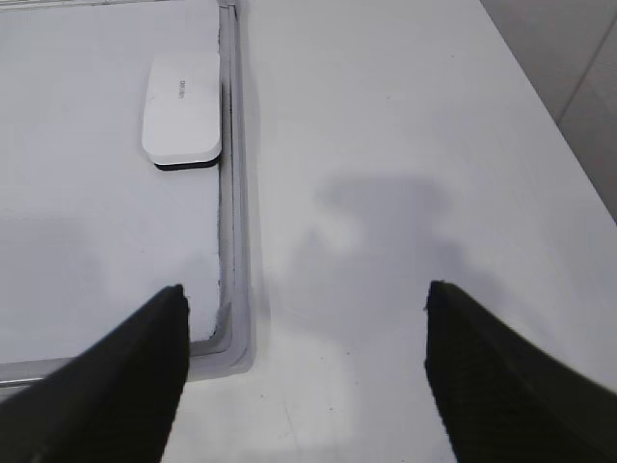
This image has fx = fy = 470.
For my depth test, please say which of the eraser @ x=184, y=108 and the blackboard @ x=236, y=333 is the farther object.
Answer:
The eraser.
At what distance from the camera does pixel x=329, y=448 appear? Answer in centimeters.
Answer:
27.8 cm.
how far away is pixel x=345, y=347 from the camera in this shot
Answer in centimeters.
Answer:
31.3 cm.
Depth estimate for pixel x=579, y=289, please. Answer in centimeters.
Answer:
33.8 cm.
how far is pixel x=329, y=448 from the eraser @ x=184, y=108 in real life
Answer in centimeters.
Answer:
27.8 cm.
Pixel x=102, y=95 and pixel x=258, y=423: which is further from the camera?
Answer:
Pixel x=102, y=95.
Tell me the distance from the viewpoint to pixel x=199, y=242. Answer in centimeters.
Answer:
35.2 cm.
What's the distance to pixel x=270, y=303 from the camera position? Answer in centimeters.
Answer:
33.2 cm.
